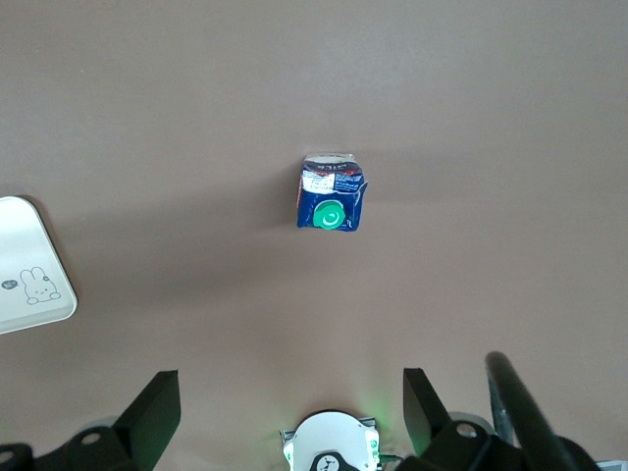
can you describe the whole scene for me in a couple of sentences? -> a small blue carton with a green cap sits on a plain greyish-beige surface, and a white rounded-corner item with a bunny drawing is partly in view on the left. black gripper parts show along the bottom, with a white rounded device between them that has a greenish glow beside it.
camera to the point near (30, 275) distance pls -> 63.2 cm, roughly.
how far the point near (30, 275) from the milk near (333, 193) -> I'd say 55.9 cm.
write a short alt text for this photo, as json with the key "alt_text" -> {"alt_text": "a small blue carton with a green cap on a plain greyish surface, with a white bunny-print item at the left and black gripper parts at the bottom"}
Find the distance between the milk near (333, 193) and the camera. -> Roughly 40.3 cm.
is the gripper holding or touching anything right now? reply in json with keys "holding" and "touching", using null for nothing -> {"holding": null, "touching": null}
